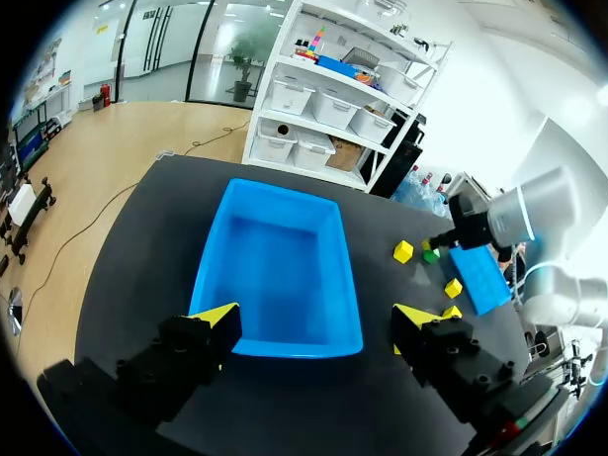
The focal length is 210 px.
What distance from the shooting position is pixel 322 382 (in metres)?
0.20

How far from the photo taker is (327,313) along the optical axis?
0.26 m

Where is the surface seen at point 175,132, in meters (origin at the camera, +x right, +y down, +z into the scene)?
(-1.383, -1.019, 1.741)

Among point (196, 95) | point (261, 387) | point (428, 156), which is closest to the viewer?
point (261, 387)

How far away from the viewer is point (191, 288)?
23.2 centimetres

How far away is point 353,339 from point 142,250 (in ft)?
0.98

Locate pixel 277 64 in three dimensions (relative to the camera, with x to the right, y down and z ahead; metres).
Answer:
(-0.245, -1.366, 1.343)

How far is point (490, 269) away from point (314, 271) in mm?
600

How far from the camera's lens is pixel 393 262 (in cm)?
39.4

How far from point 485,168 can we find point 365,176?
91.22 inches

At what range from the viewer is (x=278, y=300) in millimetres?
261

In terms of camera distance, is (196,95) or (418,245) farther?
(196,95)

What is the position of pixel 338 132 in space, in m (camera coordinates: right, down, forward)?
(0.251, -0.718, 1.426)

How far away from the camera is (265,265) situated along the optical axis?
290mm

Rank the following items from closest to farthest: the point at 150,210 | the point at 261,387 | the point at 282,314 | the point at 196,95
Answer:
the point at 261,387 < the point at 282,314 < the point at 150,210 < the point at 196,95

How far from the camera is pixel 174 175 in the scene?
0.35 m

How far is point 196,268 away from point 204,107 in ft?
9.85

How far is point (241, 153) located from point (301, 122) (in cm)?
73.1

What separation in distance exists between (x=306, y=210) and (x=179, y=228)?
8.08 inches

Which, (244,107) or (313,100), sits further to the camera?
(244,107)

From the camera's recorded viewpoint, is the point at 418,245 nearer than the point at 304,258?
No

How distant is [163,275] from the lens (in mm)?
226

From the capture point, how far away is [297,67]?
138.2 centimetres
